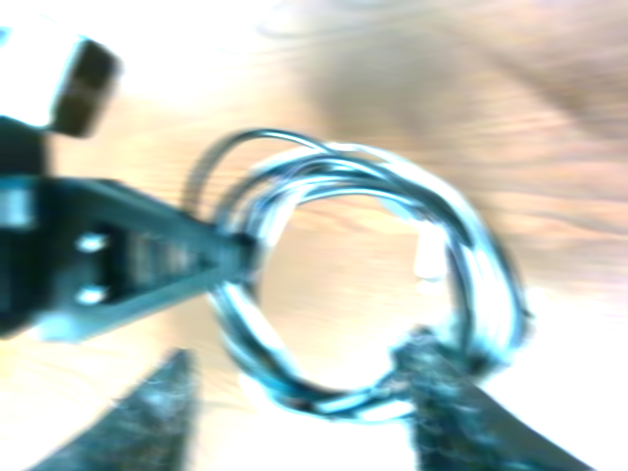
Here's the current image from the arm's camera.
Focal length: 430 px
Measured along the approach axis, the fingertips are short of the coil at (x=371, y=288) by 23 cm.
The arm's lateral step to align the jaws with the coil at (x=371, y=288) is 7 cm right.
